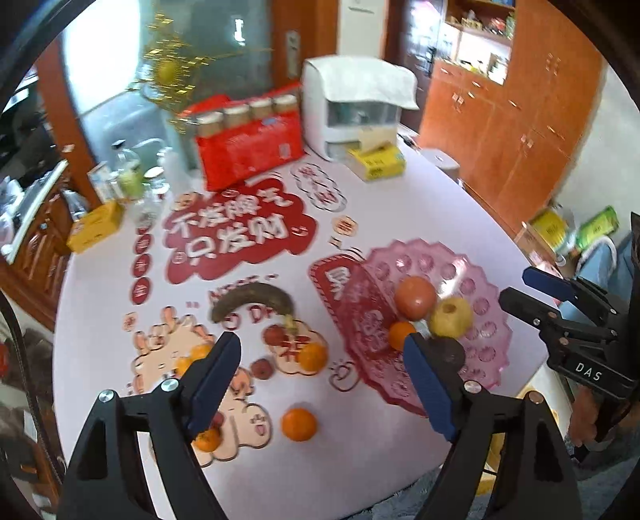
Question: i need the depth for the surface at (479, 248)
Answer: 47.3 cm

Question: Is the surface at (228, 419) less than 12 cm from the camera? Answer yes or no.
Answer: No

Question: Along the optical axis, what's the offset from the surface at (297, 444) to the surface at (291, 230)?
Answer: 21.7 cm

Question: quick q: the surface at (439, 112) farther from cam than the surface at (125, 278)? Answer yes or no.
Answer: Yes

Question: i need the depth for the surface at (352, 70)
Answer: 43.7 cm

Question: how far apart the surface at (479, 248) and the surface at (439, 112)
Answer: 193.3 cm

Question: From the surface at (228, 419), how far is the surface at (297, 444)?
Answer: 10.0 cm

